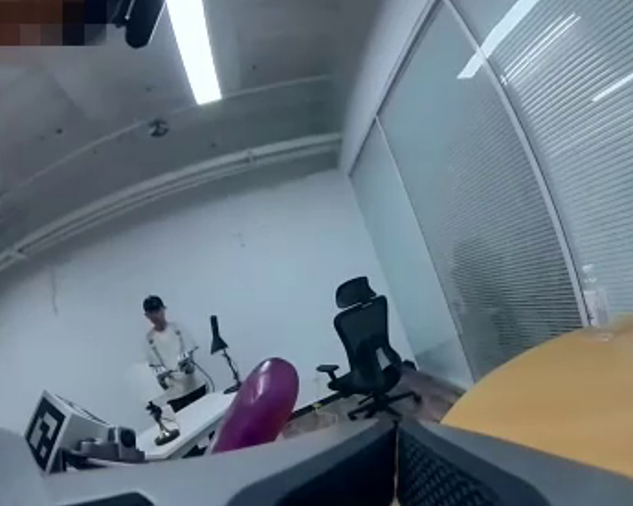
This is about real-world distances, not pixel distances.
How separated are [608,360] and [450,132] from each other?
1403mm

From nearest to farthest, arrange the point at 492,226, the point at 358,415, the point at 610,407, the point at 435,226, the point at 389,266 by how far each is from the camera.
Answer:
1. the point at 610,407
2. the point at 492,226
3. the point at 435,226
4. the point at 358,415
5. the point at 389,266

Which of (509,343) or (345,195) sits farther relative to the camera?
(345,195)

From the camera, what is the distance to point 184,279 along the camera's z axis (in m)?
3.305

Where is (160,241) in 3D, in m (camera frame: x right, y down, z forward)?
(-1.894, -0.168, 3.387)

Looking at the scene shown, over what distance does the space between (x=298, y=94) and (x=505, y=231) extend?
2722 mm

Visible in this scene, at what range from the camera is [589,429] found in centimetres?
27.5

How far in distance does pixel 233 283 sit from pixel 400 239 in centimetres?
196.5

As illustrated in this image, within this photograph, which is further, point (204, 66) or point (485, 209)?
point (204, 66)

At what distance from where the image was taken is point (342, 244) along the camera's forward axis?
3.361 metres

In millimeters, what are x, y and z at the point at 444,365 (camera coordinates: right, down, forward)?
(1170, 1069, 2274)

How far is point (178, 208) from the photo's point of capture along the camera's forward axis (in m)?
3.460

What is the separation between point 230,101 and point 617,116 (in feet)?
10.410

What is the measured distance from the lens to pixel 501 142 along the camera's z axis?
106.6 centimetres

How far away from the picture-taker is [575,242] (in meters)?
0.792

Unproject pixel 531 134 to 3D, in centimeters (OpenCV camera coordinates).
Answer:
(84.6, -53.1, 89.2)

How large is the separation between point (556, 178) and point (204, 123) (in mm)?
3343

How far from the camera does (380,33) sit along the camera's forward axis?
5.727 feet

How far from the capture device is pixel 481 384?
663 millimetres

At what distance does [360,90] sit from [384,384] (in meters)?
2.517

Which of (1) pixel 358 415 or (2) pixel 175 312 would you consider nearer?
(1) pixel 358 415

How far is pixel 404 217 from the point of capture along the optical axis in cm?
228.1

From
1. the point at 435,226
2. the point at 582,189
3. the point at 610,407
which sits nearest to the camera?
the point at 610,407
